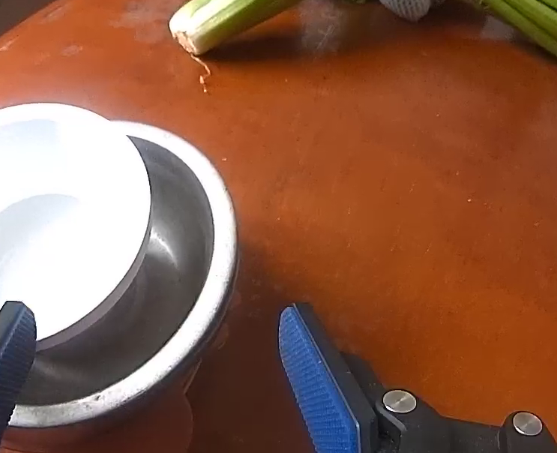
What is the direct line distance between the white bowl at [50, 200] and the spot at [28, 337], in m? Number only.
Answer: 0.104
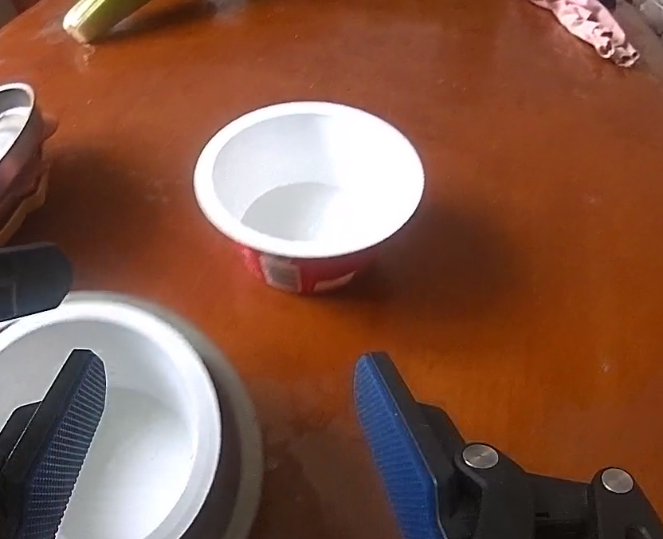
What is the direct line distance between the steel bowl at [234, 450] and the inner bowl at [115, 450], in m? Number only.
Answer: 0.070
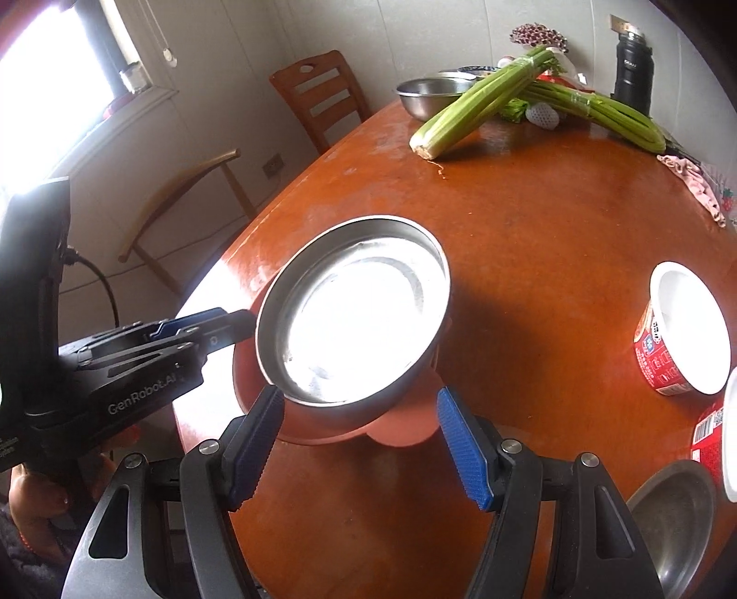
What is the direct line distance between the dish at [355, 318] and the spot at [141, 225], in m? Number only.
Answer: 0.856
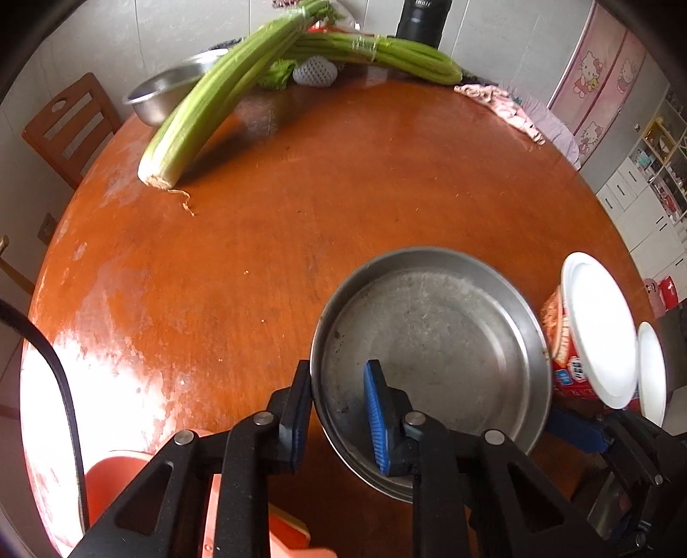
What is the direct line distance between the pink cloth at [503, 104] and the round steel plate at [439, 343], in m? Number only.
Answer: 0.498
